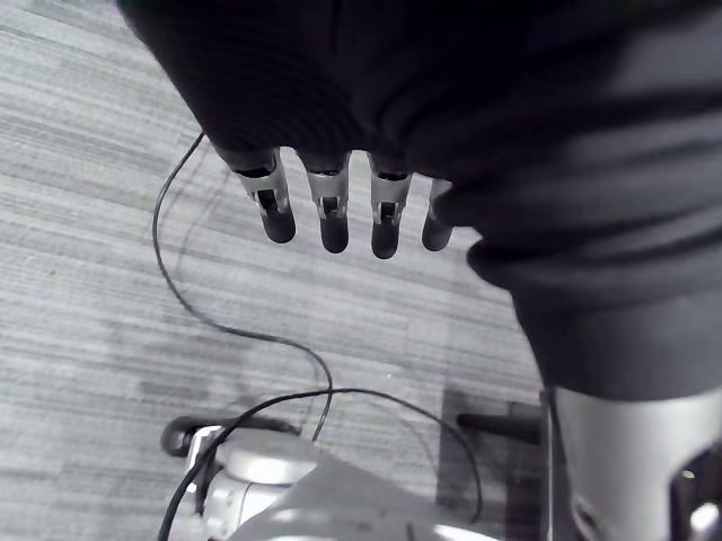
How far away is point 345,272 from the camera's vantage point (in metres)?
0.643

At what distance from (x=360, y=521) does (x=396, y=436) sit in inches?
15.84

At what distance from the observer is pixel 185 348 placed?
1.749 feet

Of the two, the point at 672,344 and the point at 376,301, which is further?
the point at 376,301

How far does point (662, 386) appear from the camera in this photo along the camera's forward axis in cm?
5.4

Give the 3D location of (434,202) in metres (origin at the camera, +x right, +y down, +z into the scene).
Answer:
(0.014, -0.017, 0.074)

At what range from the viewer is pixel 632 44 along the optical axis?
0.040 metres

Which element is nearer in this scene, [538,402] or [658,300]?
[658,300]

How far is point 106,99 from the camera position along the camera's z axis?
55.8cm

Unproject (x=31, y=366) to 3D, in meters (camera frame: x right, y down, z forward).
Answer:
(-0.467, 0.117, 0.467)

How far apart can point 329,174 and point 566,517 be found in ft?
1.519

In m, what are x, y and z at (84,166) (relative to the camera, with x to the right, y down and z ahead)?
(-0.446, -0.180, 0.530)

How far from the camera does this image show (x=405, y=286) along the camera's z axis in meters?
0.679

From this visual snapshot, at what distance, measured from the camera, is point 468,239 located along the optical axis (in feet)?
2.450

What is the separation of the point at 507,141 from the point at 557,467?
1.567ft

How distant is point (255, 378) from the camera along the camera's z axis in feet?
1.833

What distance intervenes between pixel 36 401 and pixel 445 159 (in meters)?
0.646

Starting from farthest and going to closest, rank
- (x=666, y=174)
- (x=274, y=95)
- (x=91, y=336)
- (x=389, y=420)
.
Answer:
(x=389, y=420), (x=91, y=336), (x=274, y=95), (x=666, y=174)

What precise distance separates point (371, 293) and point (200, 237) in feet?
1.028

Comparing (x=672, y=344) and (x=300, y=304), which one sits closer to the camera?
(x=672, y=344)

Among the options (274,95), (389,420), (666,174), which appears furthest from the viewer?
(389,420)

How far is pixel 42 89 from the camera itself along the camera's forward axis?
52.9 cm

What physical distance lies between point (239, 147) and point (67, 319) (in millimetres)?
568
